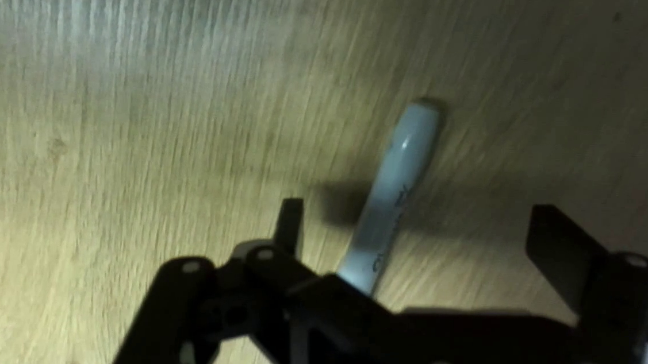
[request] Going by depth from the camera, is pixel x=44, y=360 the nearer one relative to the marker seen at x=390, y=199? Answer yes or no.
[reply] no
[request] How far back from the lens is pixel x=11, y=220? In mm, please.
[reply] 182 mm
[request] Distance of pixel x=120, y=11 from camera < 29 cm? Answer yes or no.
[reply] yes
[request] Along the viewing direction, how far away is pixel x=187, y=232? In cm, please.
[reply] 18.2 cm
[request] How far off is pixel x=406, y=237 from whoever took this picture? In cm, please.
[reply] 18.1 cm
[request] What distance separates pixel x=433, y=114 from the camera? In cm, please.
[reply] 15.3 cm
